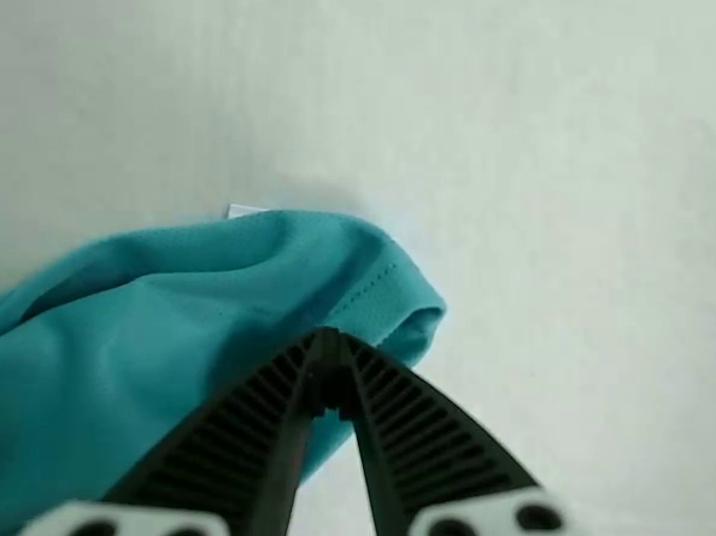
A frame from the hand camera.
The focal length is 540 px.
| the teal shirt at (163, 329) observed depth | 14 cm. |
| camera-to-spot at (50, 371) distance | 13 cm. |
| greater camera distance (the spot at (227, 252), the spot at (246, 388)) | The spot at (227, 252). |
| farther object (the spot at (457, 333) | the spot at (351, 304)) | The spot at (457, 333). |
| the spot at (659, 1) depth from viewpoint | 14 cm. |
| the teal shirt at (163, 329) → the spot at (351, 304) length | 5 cm. |
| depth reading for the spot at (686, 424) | 16 cm. |
